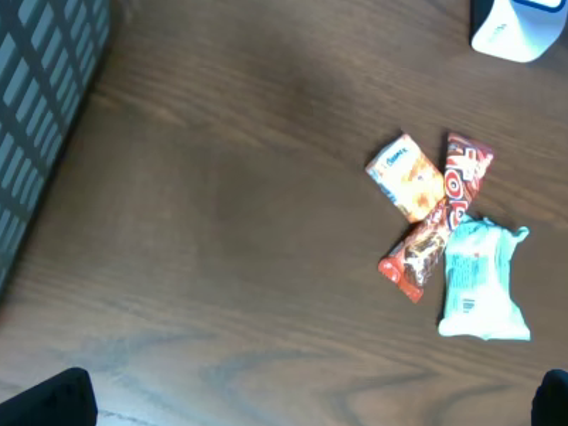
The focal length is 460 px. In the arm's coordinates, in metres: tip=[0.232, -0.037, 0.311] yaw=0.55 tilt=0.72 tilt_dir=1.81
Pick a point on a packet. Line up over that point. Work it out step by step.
Packet: at (405, 176)
Spot straight below the gripper: (213, 349)
Gap right in the picture ≈ 0.175 m
Gap up in the picture ≈ 0.169 m
Picture right, in the arm's axes = (cos(yaw), sin(yaw)) = (cos(0.55), sin(0.55)) = (0.853, 0.523)
Picture up, in the arm's axes = (-sin(yaw), cos(yaw)) = (-0.523, 0.853)
Move = gap right × picture right + gap up × picture up = 0.175 × (0.853, 0.523) + 0.169 × (-0.523, 0.853) = (0.061, 0.236) m
New position = tip + move = (0.232, -0.037) + (0.061, 0.236) = (0.293, 0.199) m
Length of the move = √(0.061² + 0.236²) = 0.244 m
Lined up before moving (within 0.02 m)? 0.244 ≥ 0.02, so no
